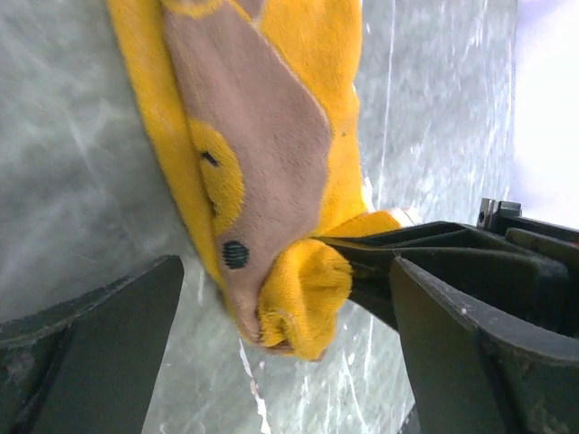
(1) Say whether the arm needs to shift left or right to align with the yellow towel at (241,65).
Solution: left
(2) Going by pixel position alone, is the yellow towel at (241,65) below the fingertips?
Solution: no
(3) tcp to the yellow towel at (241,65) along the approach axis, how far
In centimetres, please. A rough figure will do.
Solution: 6 centimeters
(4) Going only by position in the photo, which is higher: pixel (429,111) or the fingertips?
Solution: pixel (429,111)
